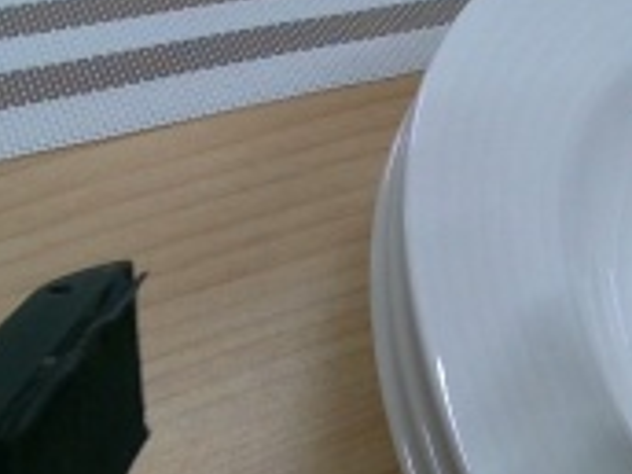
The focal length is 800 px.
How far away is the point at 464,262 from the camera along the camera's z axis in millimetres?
118

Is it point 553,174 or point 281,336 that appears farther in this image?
point 281,336

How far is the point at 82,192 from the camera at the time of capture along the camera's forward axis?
172mm

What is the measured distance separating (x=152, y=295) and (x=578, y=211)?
3.28 inches

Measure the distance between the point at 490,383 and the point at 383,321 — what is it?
0.78 inches

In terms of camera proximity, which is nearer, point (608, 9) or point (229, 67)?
point (608, 9)

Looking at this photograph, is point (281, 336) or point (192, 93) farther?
point (192, 93)

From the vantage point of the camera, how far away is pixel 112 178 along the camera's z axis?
6.89 inches

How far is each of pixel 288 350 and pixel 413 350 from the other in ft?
0.169

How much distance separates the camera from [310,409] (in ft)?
0.494

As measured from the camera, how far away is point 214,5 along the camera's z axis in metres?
0.213

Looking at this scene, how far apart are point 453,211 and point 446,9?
4.91 inches

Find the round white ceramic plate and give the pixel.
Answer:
[593, 284]

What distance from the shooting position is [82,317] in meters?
0.082

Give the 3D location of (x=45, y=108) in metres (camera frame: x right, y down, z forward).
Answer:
(-0.061, -0.029, 0.183)

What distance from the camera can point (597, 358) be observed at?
11.6 cm

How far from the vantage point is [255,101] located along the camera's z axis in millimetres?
195

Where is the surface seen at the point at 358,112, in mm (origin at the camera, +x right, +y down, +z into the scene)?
(11, -31, 199)
